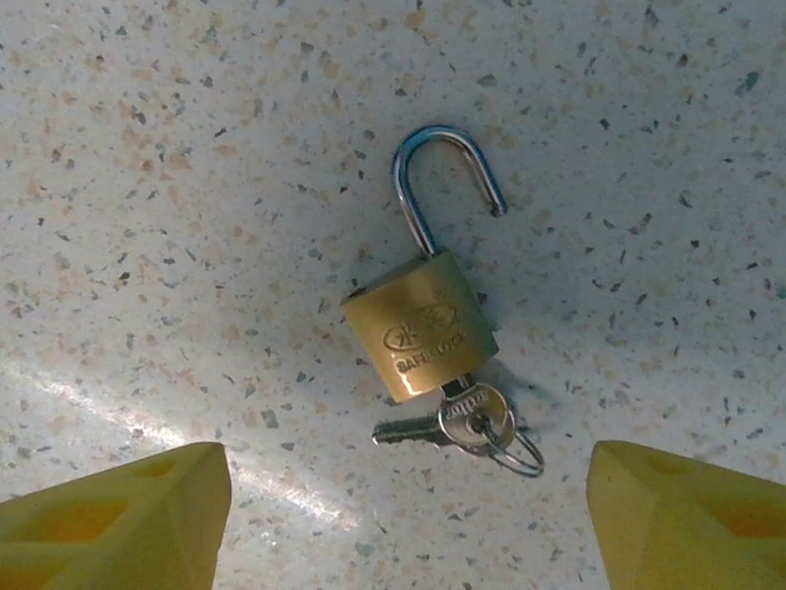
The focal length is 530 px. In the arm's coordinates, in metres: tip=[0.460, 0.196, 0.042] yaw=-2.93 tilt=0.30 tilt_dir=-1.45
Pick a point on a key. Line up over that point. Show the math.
Key: pixel (478, 415)
Spot straight below the gripper: (403, 404)
Offset right in the image ≈ 0.017 m
Offset up in the image ≈ -0.002 m
Image right, in the arm's axes = (cos(yaw), sin(yaw)) = (cos(-2.93), sin(-2.93)) = (-0.978, -0.210)
Image up, in the arm's axes = (-sin(yaw), cos(yaw)) = (0.210, -0.978)
Move = offset right × image right + offset up × image up = 0.017 × (-0.978, -0.210) + (-0.002) × (0.210, -0.978) = (-0.017, -0.002) m
Goal = tip + move = (0.460, 0.196) + (-0.017, -0.002) = (0.443, 0.194) m
Distance to move = √((-0.017)² + (-0.002)²) = 0.017 m
Lined up before the move (within 0.02 m)? 0.017 < 0.02, so yes
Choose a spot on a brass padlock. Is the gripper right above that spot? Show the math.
Brass padlock: pixel (419, 328)
Spot straight below the gripper: (403, 404)
Offset right in the image ≈ 0.003 m
Offset up in the image ≈ 0.021 m
Image right, in the arm's axes = (cos(yaw), sin(yaw)) = (cos(-2.93), sin(-2.93)) = (-0.978, -0.210)
Image up, in the arm's axes = (-sin(yaw), cos(yaw)) = (0.210, -0.978)
Move = offset right × image right + offset up × image up = 0.003 × (-0.978, -0.210) + 0.021 × (0.210, -0.978) = (0.001, -0.021) m
Goal = tip + move = (0.460, 0.196) + (0.001, -0.021) = (0.461, 0.175) m
Distance to move = √(0.001² + (-0.021)²) = 0.021 m
Lined up (within 0.02 m)? 0.021 ≥ 0.02, so no
